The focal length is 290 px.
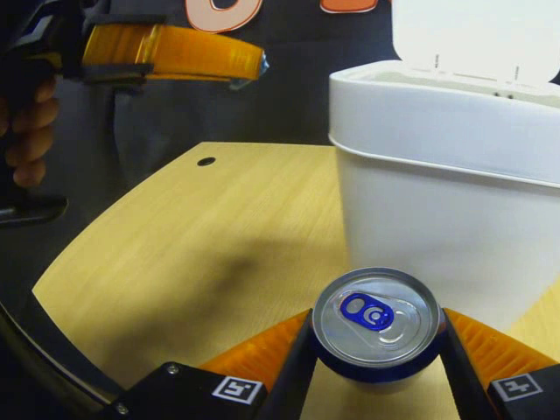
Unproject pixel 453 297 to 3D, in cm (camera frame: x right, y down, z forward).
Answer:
(13.3, 8.3, 18.2)

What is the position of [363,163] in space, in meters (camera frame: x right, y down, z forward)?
(0.048, -0.031, 0.154)

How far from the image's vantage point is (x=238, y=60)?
0.452 ft

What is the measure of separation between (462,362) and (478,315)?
6.00 inches

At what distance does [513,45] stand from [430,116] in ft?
0.680

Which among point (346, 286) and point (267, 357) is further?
point (346, 286)

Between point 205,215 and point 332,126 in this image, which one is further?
point 205,215

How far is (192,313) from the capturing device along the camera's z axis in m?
0.358

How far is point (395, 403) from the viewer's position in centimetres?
19.5

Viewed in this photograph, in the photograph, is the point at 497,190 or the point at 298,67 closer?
the point at 497,190

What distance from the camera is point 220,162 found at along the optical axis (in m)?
0.770

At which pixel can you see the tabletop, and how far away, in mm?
(205, 241), 489 mm

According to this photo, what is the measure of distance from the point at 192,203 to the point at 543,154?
0.620m

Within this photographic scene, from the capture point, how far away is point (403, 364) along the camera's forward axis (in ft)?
0.310

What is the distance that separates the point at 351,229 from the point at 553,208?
14.3 centimetres

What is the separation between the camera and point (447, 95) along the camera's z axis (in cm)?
10.0

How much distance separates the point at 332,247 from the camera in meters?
0.413

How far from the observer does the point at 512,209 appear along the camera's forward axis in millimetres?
113

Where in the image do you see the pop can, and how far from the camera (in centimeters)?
(378, 322), 11.1 centimeters
